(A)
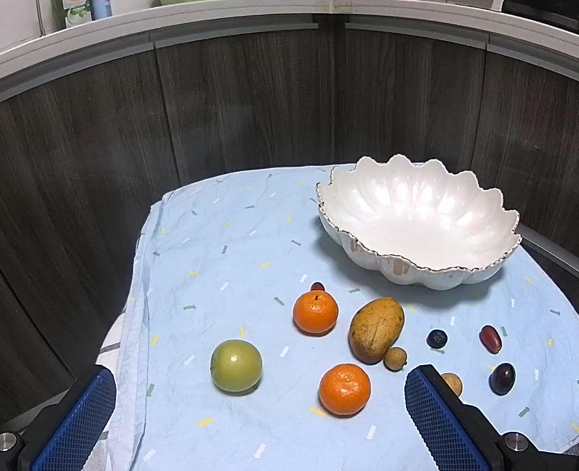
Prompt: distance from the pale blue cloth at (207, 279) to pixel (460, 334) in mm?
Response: 305

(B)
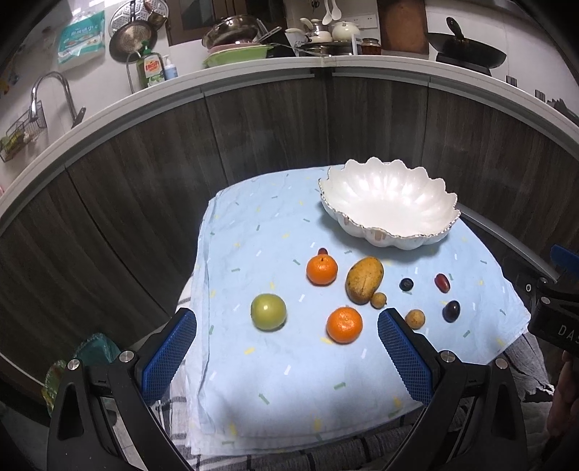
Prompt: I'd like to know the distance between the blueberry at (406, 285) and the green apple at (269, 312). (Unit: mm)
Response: 201

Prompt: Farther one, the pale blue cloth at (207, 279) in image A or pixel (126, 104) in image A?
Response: pixel (126, 104) in image A

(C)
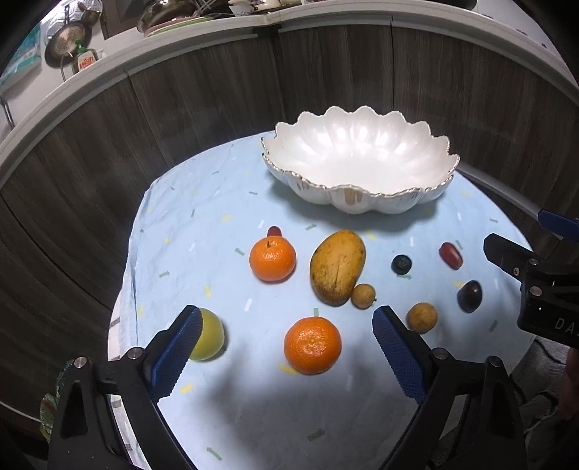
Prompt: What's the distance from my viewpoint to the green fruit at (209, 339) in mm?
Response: 161

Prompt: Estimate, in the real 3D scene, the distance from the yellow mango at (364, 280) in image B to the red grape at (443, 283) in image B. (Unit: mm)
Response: 135

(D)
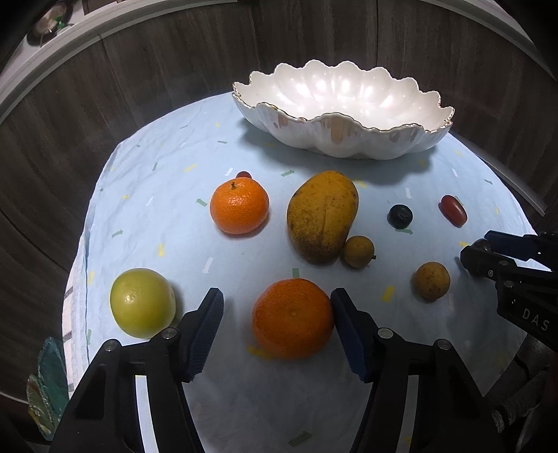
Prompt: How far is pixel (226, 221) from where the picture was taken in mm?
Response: 151

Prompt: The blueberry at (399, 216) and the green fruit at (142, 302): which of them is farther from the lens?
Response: blueberry

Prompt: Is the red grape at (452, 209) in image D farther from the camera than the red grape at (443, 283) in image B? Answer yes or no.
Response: no

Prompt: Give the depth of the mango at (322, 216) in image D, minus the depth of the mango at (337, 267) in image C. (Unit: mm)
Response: -54

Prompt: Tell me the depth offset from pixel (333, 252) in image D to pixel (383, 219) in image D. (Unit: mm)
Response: 28

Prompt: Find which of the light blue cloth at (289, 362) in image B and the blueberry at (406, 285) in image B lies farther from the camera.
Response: blueberry

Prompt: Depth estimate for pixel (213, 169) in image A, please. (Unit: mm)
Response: 714

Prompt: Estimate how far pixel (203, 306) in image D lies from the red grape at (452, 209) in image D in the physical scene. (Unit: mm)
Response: 212

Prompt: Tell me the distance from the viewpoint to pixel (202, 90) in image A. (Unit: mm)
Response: 619

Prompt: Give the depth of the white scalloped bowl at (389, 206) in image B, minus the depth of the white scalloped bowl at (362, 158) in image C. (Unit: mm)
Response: 98

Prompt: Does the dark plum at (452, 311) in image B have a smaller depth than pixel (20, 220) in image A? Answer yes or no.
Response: yes

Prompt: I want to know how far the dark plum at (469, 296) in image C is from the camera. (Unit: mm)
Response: 153

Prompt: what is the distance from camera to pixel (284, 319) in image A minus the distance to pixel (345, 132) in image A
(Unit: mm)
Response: -503

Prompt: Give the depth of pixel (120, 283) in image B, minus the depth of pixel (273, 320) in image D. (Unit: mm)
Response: 437

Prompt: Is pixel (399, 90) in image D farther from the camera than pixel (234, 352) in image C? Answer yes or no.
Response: yes

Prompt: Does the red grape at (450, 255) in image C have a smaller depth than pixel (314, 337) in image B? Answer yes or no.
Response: yes

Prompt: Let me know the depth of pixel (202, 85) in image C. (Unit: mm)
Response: 429

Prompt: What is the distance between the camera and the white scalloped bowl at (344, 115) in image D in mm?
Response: 130

